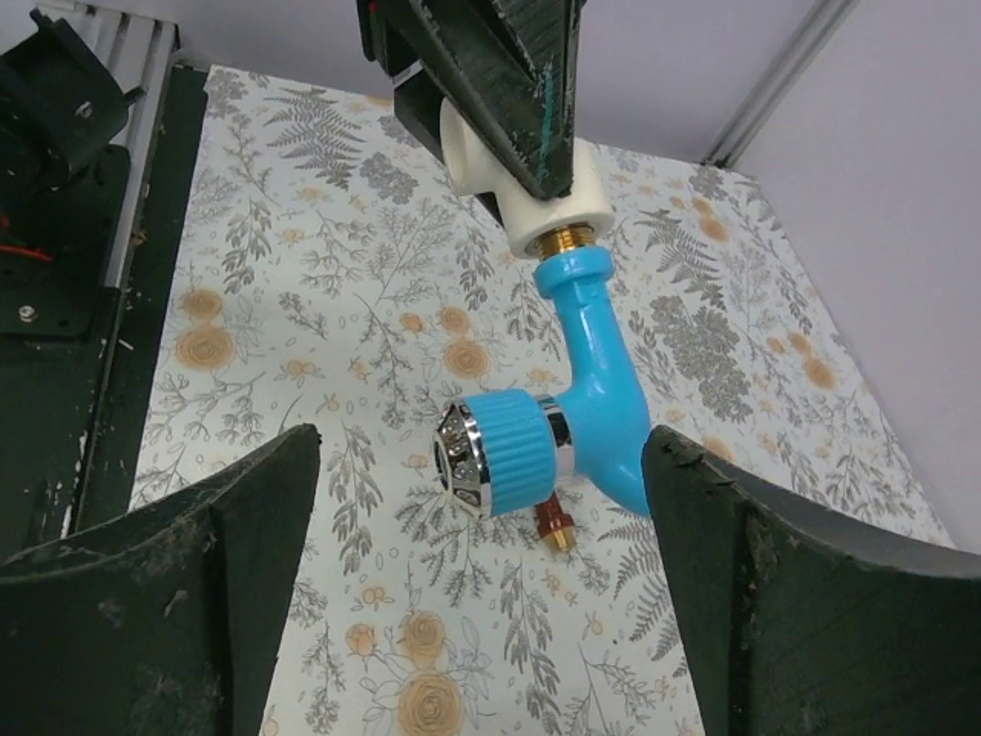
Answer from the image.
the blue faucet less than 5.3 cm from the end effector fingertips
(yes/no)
yes
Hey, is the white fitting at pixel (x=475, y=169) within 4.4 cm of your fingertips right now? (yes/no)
no
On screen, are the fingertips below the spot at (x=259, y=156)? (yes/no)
yes
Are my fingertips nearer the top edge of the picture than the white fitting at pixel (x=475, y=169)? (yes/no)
no
